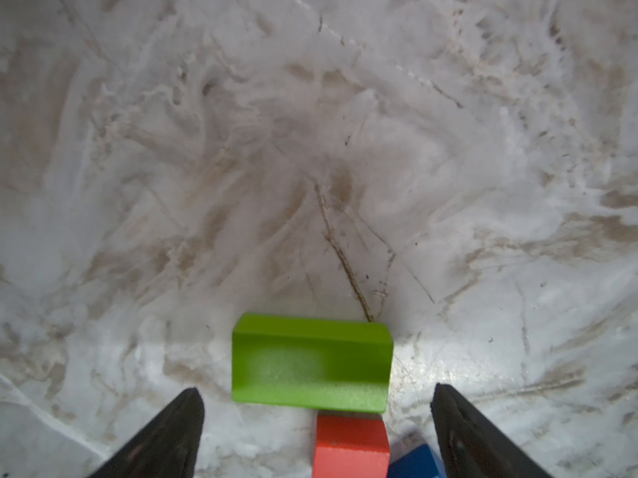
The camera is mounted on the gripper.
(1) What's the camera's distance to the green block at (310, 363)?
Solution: 10.0 centimeters
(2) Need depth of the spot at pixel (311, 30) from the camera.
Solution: 9.6 centimeters
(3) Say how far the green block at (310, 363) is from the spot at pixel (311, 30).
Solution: 11.2 centimeters
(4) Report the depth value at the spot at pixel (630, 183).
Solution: 10.1 centimeters
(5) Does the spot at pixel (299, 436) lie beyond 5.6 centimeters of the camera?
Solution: yes
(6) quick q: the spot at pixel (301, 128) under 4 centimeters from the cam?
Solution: no
